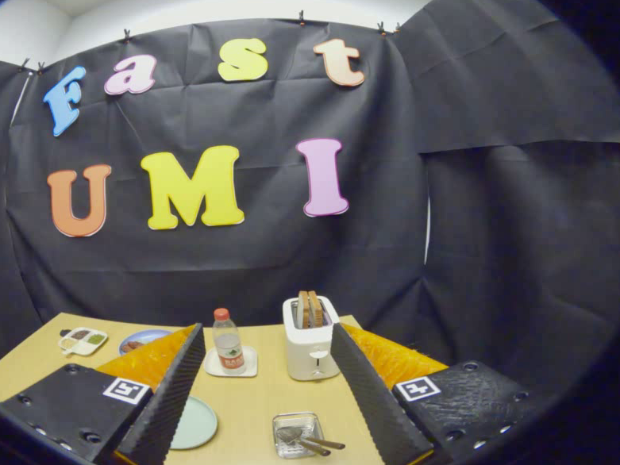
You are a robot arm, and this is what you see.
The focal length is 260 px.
Need depth of the point at [159, 172] from the camera. Use cm.
71.6 cm
How far is the point at [351, 175] from where the picture was taken, in cm?
84.4 cm
Range to the point at [132, 347], in cm?
50.0 cm
Compare the depth of the point at [177, 136] and the point at [222, 402]. Which is farther?
the point at [177, 136]
Please tell me the depth of the point at [171, 105] as seen from the camera. Use cm.
68.3 cm
